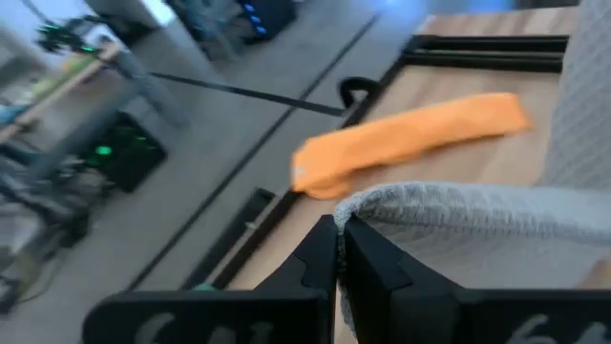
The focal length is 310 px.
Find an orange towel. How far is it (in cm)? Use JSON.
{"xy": [383, 141], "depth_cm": 51.8}
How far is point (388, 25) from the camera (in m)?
2.540
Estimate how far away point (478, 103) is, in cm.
49.5
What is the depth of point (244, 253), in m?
0.520
